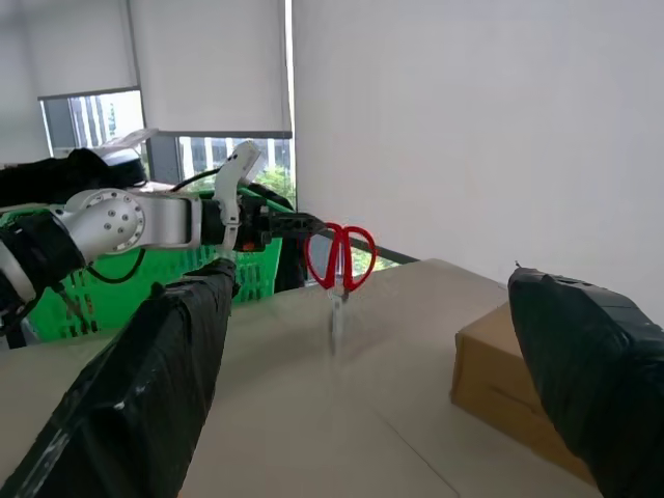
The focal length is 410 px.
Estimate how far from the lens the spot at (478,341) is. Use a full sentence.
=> The image puts the spot at (478,341) at a depth of 36.9 cm.
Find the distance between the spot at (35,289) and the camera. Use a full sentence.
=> The image puts the spot at (35,289) at a depth of 31.0 cm.
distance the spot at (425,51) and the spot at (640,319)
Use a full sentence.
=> The spot at (640,319) lies at a distance from the spot at (425,51) of about 89.9 cm.
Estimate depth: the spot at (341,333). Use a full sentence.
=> As far as I can tell, the spot at (341,333) is 54.5 cm from the camera.
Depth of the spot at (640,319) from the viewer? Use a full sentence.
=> Along the camera's viewing axis, the spot at (640,319) is 6.8 cm out.
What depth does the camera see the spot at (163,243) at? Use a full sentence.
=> As far as I can tell, the spot at (163,243) is 37.6 cm from the camera.
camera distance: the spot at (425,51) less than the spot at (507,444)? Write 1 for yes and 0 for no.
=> 0
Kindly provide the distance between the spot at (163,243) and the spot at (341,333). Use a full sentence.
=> The spot at (163,243) and the spot at (341,333) are 26.8 cm apart.
